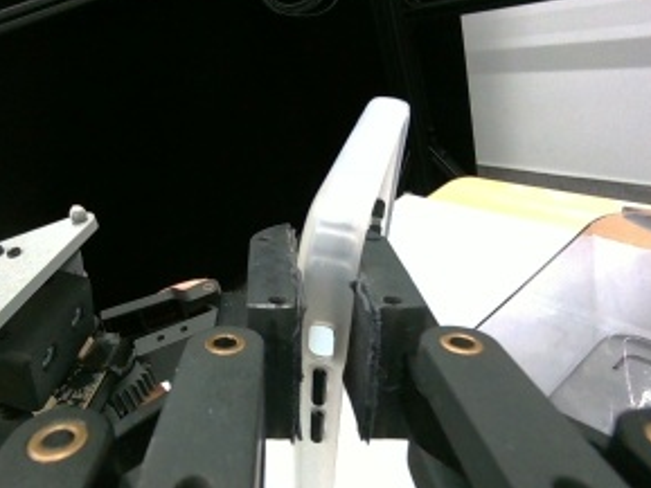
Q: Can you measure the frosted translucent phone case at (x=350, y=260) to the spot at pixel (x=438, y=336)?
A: 2.3 cm
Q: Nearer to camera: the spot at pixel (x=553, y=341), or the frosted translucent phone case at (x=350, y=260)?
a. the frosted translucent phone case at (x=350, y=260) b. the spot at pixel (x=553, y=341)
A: a. the frosted translucent phone case at (x=350, y=260)
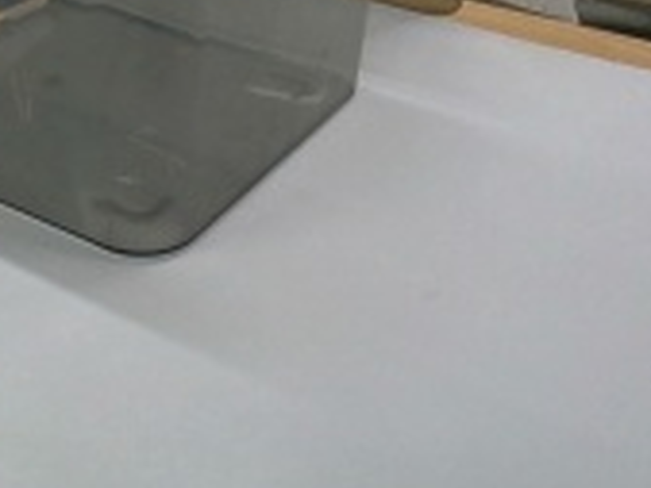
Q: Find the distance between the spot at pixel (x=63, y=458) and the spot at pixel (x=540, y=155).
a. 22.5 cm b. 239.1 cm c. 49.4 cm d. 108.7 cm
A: a. 22.5 cm
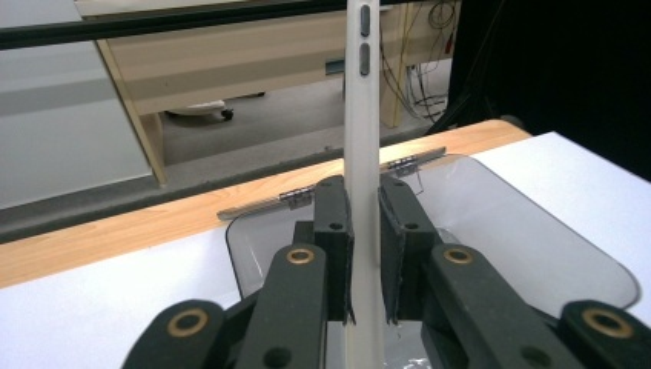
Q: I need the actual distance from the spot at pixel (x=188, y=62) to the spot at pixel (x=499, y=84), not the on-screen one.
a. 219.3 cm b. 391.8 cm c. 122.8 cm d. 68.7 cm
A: c. 122.8 cm
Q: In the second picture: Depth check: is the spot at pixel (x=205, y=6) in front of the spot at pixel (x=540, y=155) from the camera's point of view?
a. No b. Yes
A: b. Yes
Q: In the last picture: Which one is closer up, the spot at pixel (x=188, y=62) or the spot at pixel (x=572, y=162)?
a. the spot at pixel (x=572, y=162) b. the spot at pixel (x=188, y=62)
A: a. the spot at pixel (x=572, y=162)
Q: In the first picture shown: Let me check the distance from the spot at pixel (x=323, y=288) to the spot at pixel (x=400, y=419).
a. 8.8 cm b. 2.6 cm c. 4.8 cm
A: b. 2.6 cm
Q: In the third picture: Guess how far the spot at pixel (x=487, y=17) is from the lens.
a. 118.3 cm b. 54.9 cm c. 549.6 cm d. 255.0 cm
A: a. 118.3 cm
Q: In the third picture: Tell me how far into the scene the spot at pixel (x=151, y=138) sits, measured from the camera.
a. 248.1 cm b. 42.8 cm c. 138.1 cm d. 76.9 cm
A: c. 138.1 cm
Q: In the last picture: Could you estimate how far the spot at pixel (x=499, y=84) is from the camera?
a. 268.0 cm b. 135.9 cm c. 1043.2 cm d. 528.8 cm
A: b. 135.9 cm
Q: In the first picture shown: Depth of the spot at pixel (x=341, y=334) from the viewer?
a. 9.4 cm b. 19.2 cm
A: a. 9.4 cm
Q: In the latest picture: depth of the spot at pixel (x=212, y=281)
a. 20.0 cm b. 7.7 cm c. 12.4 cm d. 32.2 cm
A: d. 32.2 cm
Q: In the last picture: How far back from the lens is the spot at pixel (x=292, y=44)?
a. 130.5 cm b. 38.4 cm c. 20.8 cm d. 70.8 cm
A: a. 130.5 cm
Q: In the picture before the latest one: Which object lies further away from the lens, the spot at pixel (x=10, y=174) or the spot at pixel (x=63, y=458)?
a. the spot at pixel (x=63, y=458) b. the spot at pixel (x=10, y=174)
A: b. the spot at pixel (x=10, y=174)
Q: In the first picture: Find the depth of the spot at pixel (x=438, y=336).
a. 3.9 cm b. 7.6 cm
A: b. 7.6 cm
